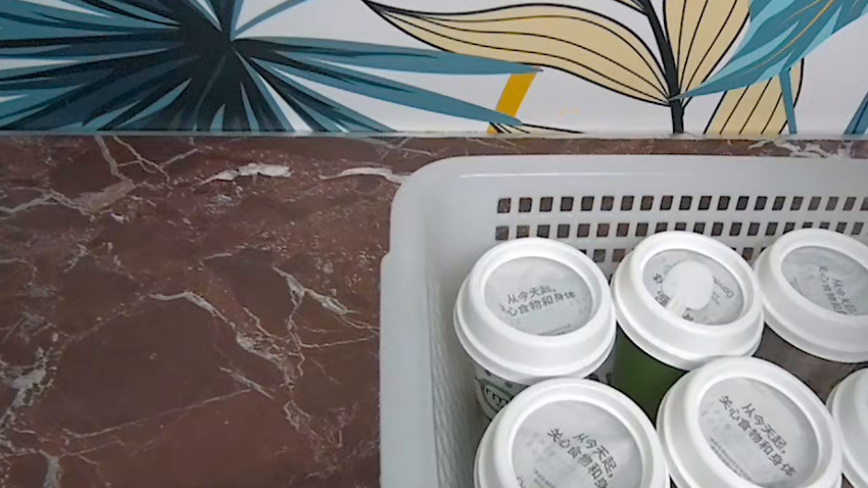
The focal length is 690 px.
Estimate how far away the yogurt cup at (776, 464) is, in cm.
26.2
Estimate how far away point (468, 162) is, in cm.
32.4
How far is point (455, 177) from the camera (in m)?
0.316
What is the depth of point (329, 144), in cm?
49.1
